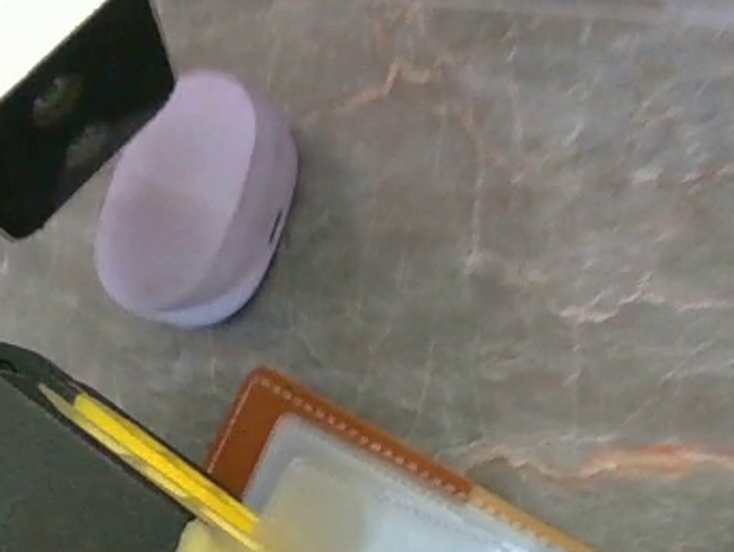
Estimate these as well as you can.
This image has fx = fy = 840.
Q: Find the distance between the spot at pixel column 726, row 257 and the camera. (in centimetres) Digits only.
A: 15.9
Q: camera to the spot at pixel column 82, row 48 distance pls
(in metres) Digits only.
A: 0.127
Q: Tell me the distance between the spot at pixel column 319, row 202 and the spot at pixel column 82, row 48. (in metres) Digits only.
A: 0.087
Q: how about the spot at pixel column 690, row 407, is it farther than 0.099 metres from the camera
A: Yes.
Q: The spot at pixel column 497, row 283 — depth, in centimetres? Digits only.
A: 17.9
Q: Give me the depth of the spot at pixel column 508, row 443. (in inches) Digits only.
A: 6.7
